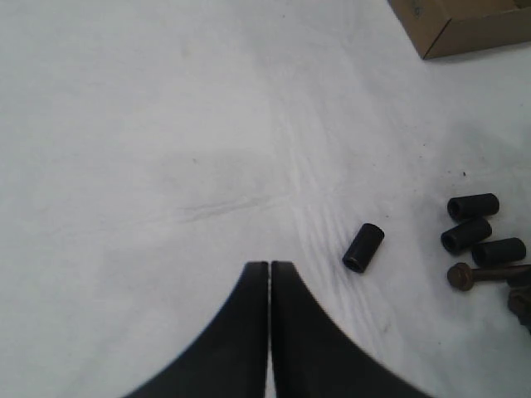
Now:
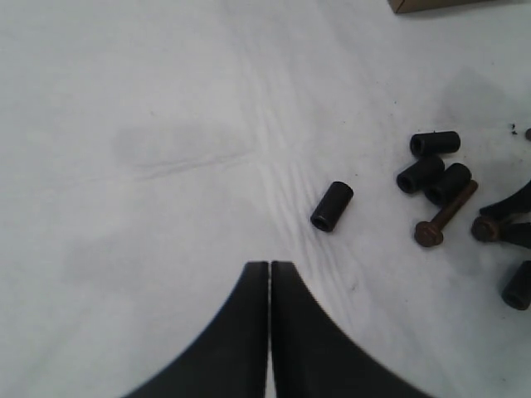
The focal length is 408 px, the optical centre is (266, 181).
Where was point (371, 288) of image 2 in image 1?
[403, 330]
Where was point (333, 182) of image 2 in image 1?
[364, 224]
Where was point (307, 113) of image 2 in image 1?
[338, 156]
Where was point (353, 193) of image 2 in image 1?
[383, 235]
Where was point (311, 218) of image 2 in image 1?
[343, 259]
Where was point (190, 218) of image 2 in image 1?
[228, 258]
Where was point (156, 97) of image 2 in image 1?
[198, 144]
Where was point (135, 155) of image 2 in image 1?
[179, 198]
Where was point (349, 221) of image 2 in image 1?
[381, 262]
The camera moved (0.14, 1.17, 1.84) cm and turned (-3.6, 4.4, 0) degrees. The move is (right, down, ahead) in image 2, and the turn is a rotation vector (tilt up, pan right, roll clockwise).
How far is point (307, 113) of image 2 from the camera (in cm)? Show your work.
In image 1: (338, 156)
Lens distortion: small
Corrected for the turn = (338, 156) rotated by (3.6, -4.4, 0) degrees = (306, 131)
Parallax in y = 131 - 113 = 18 px
Pixels from centre = 131 - 181 = -50 px
Depth = (focal length * move down - pixels from centre * move ahead) / parallax = (408 * 1.17 - (-50) * 1.84) / 18 = (477.36 - (-92)) / 18 = 569.36 / 18 = 31.6 cm
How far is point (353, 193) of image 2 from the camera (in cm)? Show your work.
In image 1: (383, 235)
Lens distortion: small
Corrected for the turn = (383, 235) rotated by (3.6, -4.4, 0) degrees = (349, 208)
Parallax in y = 208 - 193 = 15 px
Pixels from centre = 208 - 181 = 27 px
Depth = (focal length * move down - pixels from centre * move ahead) / parallax = (408 * 1.17 - 27 * 1.84) / 15 = (477.36 - 49.68) / 15 = 427.68 / 15 = 28.5 cm
